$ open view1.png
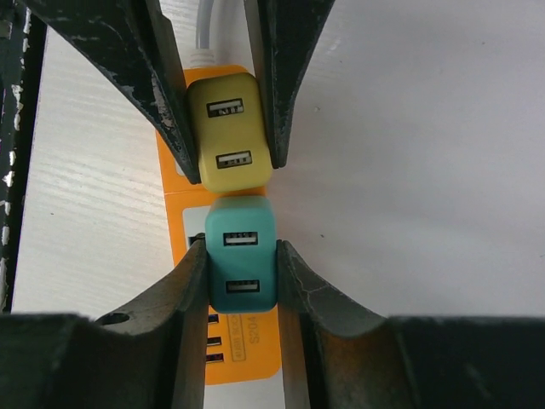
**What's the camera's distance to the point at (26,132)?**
19.6 centimetres.

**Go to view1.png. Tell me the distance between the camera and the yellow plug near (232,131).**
12.6 centimetres.

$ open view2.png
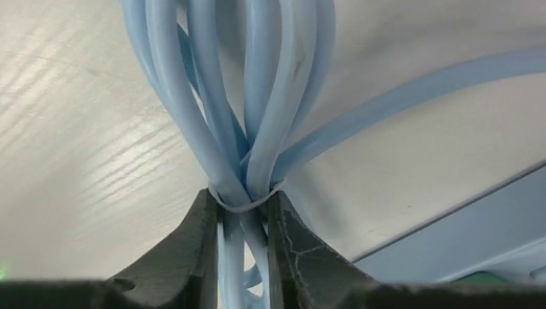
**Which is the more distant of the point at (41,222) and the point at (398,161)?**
The point at (41,222).

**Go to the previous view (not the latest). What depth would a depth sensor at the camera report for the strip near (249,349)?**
18.7 centimetres.

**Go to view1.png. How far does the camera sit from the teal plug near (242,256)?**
13.2 centimetres.

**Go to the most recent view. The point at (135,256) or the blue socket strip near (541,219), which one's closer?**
The blue socket strip near (541,219).

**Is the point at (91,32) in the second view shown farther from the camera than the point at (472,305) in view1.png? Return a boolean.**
False

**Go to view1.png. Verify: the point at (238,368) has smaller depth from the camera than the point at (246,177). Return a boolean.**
False

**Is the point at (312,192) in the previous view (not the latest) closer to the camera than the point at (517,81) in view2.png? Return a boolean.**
False

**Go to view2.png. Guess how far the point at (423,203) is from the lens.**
19.0 centimetres.

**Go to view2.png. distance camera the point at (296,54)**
10.0 centimetres.

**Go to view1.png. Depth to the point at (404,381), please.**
3.3 centimetres.

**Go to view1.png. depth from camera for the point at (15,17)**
18.6 centimetres.

